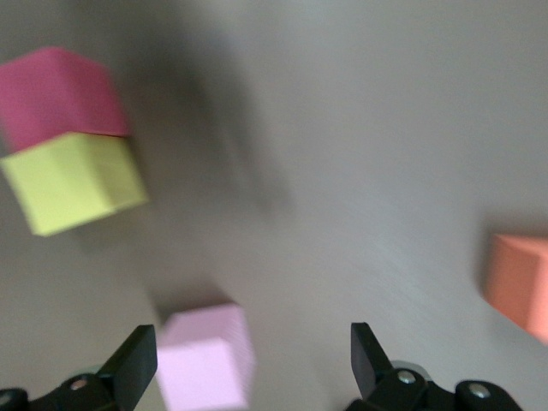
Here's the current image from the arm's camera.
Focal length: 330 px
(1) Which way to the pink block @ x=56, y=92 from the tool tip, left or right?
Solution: Left.
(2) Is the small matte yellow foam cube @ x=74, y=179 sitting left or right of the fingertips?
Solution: Left.
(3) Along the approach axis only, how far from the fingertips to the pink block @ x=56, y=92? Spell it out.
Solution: Three inches.
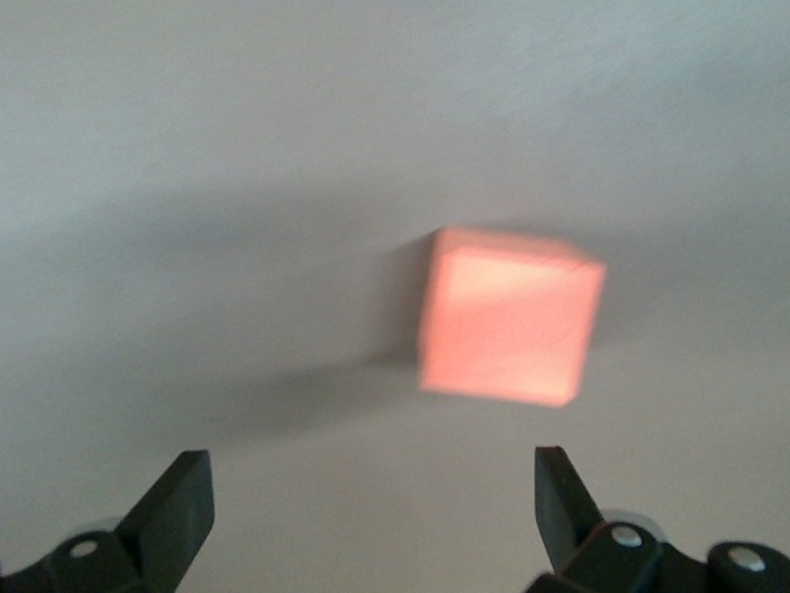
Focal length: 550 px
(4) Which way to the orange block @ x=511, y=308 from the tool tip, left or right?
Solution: Right.
